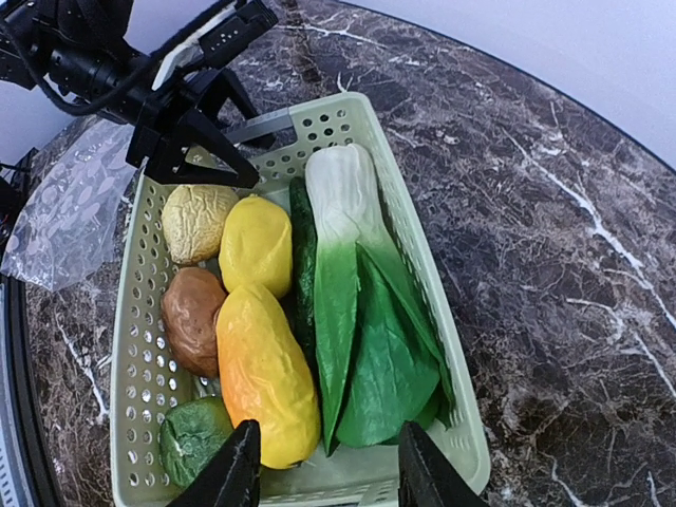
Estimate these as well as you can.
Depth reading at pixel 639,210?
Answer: 25.3 cm.
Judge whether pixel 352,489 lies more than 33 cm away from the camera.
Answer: No.
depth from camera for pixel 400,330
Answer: 18.3 cm.
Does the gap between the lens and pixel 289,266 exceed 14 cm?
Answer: Yes.
